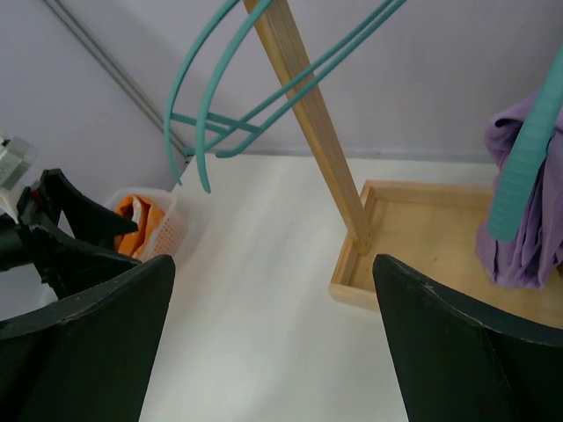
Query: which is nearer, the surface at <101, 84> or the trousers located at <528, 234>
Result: the trousers located at <528, 234>
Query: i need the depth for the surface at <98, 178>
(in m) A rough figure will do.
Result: 0.91 meters
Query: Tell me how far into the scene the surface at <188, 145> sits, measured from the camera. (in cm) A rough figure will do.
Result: 110 centimeters
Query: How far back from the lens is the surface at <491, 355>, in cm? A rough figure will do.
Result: 7 centimeters
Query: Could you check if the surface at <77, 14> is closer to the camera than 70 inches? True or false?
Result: true
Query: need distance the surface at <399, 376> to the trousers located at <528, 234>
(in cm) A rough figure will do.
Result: 25 centimeters
